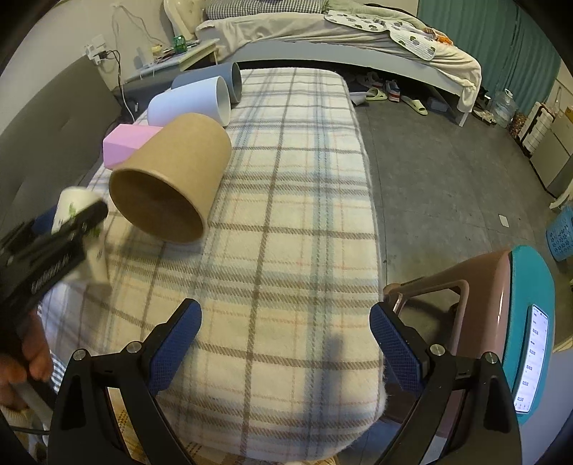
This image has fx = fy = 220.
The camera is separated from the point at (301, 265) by 16.5 centimetres.
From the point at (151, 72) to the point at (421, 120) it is 163.3 centimetres.
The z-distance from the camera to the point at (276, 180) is 20.6 centimetres.
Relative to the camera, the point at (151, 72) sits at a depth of 69.9 centimetres.
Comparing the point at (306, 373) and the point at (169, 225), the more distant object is the point at (169, 225).
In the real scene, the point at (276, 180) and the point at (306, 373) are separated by 16.7 centimetres, point to point.
